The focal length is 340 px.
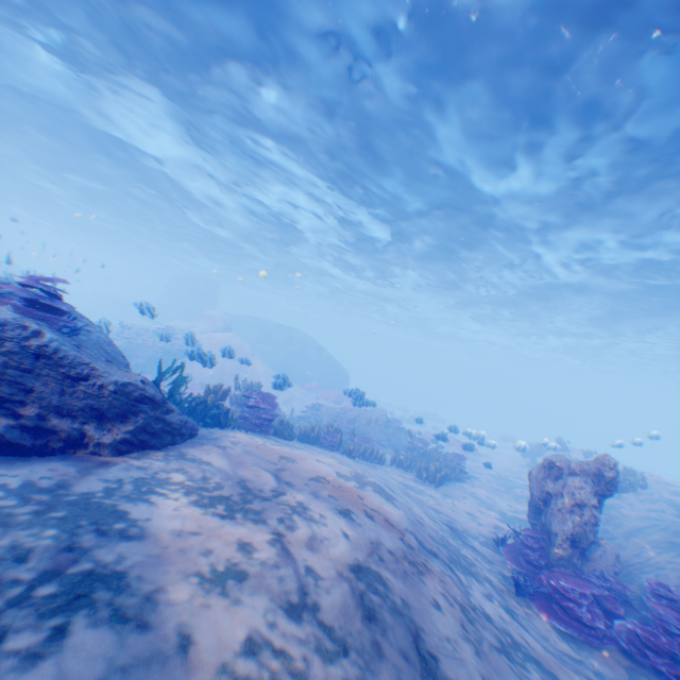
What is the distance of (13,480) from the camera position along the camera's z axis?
3537 millimetres

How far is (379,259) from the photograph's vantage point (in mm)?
27422

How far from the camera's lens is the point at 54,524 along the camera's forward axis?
115 inches

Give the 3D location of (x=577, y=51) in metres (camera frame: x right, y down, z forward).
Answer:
(6.03, -7.33, 8.64)

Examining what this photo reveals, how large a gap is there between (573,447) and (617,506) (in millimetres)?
10609

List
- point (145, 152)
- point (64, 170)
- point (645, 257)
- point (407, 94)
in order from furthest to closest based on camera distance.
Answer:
point (64, 170), point (145, 152), point (645, 257), point (407, 94)

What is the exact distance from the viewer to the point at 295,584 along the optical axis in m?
3.02

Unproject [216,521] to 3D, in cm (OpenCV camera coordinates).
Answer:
(-130, 191, 358)

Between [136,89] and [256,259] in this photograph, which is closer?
[136,89]

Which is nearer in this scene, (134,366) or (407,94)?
(407,94)

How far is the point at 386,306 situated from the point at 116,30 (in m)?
36.0

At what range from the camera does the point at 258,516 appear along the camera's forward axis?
3898 mm

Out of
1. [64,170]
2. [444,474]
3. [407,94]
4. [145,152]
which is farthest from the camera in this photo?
[64,170]

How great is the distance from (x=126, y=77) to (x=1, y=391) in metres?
15.3

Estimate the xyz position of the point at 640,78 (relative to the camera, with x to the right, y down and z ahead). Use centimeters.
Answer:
(786, -685, 890)

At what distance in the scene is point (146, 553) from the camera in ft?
9.25

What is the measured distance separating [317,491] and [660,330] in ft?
115

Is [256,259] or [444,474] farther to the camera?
[256,259]

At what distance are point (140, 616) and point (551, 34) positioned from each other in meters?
13.0

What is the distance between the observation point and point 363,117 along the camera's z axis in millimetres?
12656

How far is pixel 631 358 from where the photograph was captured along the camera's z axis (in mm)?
39312

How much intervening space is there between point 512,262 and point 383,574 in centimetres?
2234

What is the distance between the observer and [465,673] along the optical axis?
326cm
